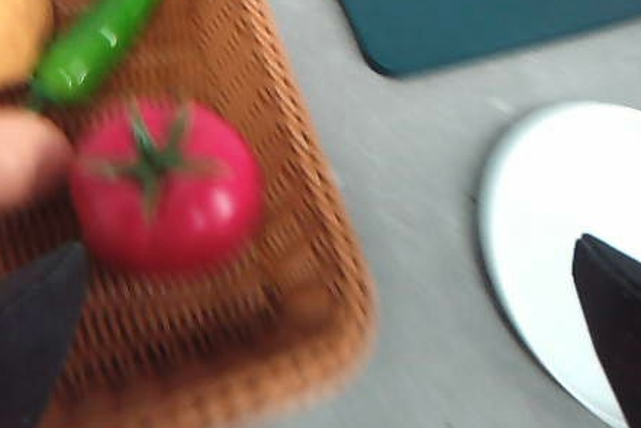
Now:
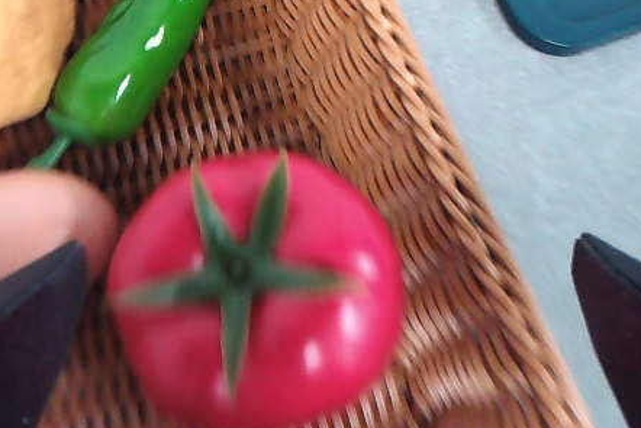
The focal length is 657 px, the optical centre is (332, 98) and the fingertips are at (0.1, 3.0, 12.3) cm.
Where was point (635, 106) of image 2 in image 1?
[443, 116]
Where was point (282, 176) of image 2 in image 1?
[188, 115]
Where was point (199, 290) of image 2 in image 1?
[131, 176]
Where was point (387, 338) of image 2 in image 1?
[249, 219]
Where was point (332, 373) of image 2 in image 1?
[211, 231]
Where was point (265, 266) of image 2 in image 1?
[173, 164]
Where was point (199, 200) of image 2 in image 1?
[135, 125]
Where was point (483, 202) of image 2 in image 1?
[318, 146]
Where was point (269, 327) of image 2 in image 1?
[173, 199]
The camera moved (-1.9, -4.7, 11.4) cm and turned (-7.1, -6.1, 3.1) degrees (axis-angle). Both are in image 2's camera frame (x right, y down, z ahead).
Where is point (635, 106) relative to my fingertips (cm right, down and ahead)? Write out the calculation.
In image 1: (443, 116)
Lens distortion: small
With the camera's turn undone = (443, 116) rotated by (7.1, 6.1, -3.1) degrees = (516, 26)
Disparity in x = 516 - 635 = -119 px
Pixels from centre = 516 - 332 = 184 px
Depth = (focal length × move right - pixels from centre × move ahead) / disparity = (657 × (-1.9) - 184 × 11.4) / (-119) = (-1248.3 - 2097.6) / (-119) = -3345.9 / (-119) = 28.1 cm
Right of the camera = (x - centre x) × depth / focal length = (635 - 332) × 28.1 / 657 = 13.0 cm
Down from the camera = (y - centre y) × depth / focal length = (106 - 98) × 28.1 / 657 = 0.3 cm
From the fingertips = (right, down, depth) - fingertips = (13.0, 0.3, 28.1) - (0.1, 3.0, 12.3) = (12.9, -2.7, 15.8) cm
Would closing now pinch that exact spot? no
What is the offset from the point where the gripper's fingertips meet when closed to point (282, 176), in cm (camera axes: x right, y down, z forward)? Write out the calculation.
In image 1: (188, 115)
Lens distortion: small
With the camera's turn undone = (188, 115) rotated by (7.1, 6.1, -3.1) degrees = (258, 40)
Disparity in y = 40 - 176 = -136 px
Pixels from centre = 40 - 98 = -58 px
Depth = (focal length × move down - pixels from centre × move ahead) / disparity = (657 × (-4.7) - (-58) × 11.4) / (-136) = (-3087.9 - (-661.2)) / (-136) = -2426.7 / (-136) = 17.8 cm
Right of the camera = (x - centre x) × depth / focal length = (282 - 332) × 17.8 / 657 = -1.4 cm
Down from the camera = (y - centre y) × depth / focal length = (176 - 98) × 17.8 / 657 = 2.1 cm
From the fingertips = (right, down, depth) - fingertips = (-1.4, 2.1, 17.8) - (0.1, 3.0, 12.3) = (-1.5, -0.9, 5.5) cm
Would closing now pinch that exact spot? no
